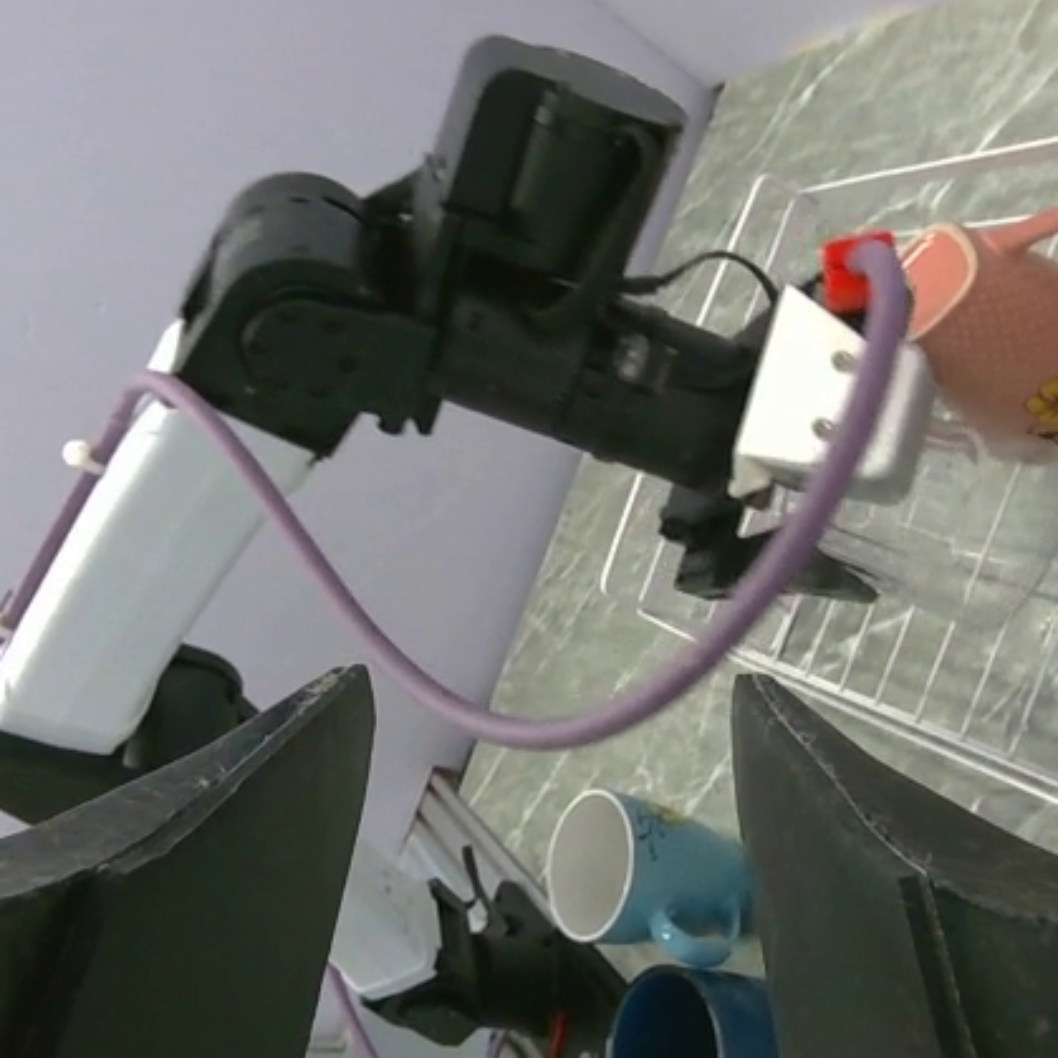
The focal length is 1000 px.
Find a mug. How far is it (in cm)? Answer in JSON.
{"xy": [640, 874], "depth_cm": 52.4}
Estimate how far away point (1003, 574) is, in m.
0.510
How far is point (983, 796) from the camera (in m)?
0.484
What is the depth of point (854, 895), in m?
0.079
